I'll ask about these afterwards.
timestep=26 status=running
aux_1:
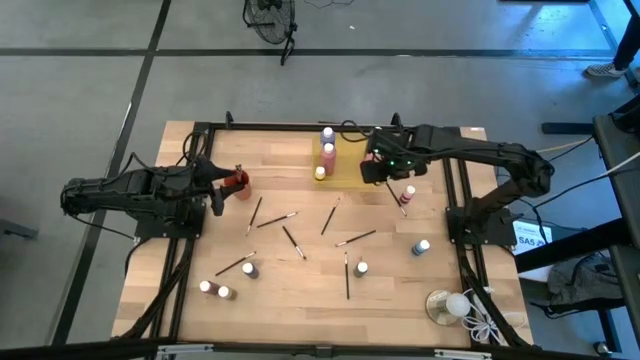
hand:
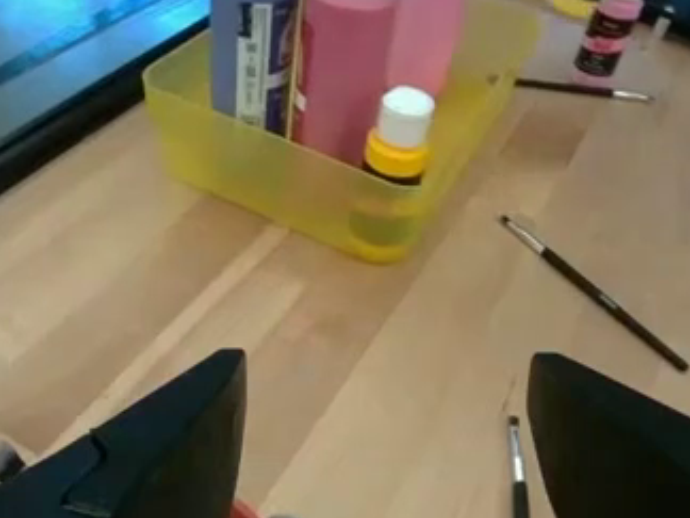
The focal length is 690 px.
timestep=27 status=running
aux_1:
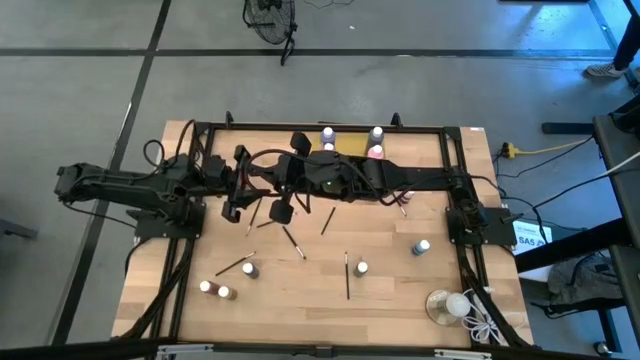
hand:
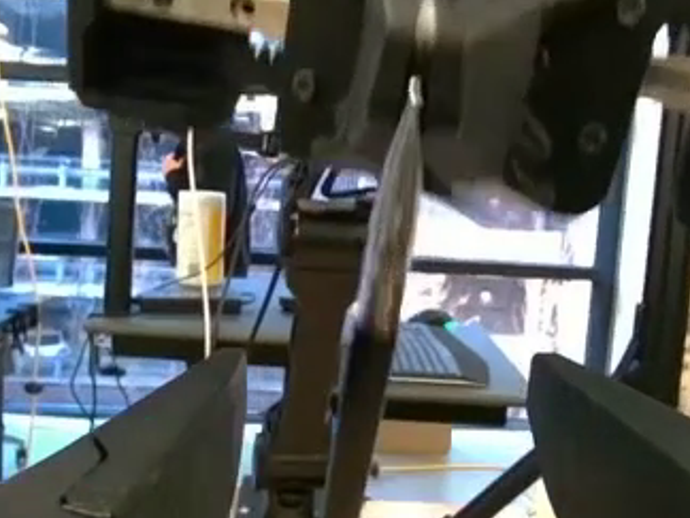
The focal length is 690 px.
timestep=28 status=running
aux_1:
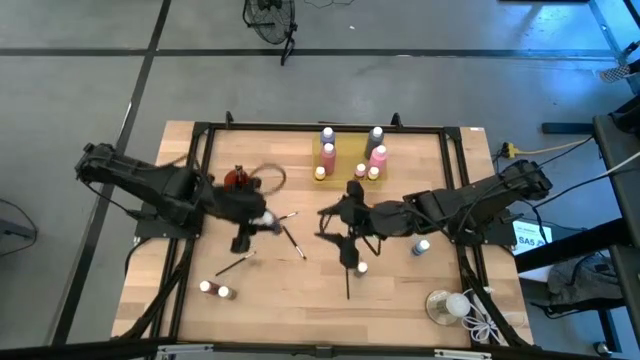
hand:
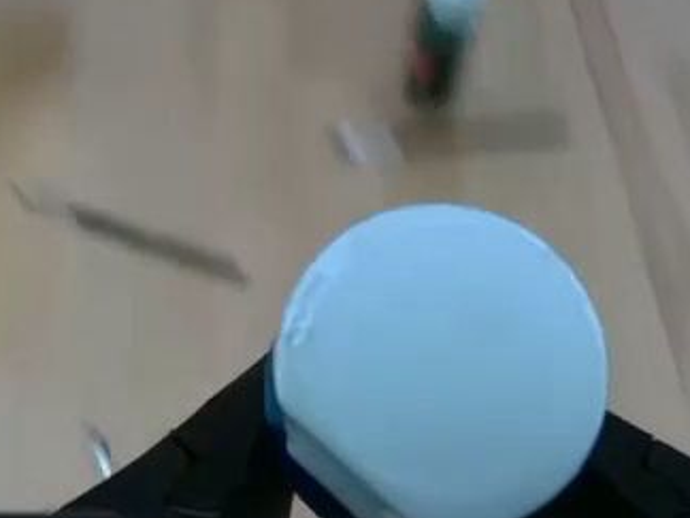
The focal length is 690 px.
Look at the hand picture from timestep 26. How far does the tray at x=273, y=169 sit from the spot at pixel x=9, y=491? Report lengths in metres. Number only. 0.335
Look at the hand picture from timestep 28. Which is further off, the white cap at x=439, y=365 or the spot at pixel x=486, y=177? spot at pixel x=486, y=177
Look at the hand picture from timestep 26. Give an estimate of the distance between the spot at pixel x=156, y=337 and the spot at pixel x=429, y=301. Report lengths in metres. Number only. 0.151
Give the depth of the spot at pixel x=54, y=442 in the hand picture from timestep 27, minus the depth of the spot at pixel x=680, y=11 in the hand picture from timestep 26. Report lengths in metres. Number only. 2.213
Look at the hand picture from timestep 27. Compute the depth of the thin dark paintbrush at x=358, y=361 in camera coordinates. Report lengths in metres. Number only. 0.097
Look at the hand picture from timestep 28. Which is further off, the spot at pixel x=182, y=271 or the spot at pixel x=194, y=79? spot at pixel x=194, y=79
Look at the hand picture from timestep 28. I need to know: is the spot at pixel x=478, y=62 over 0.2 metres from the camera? yes
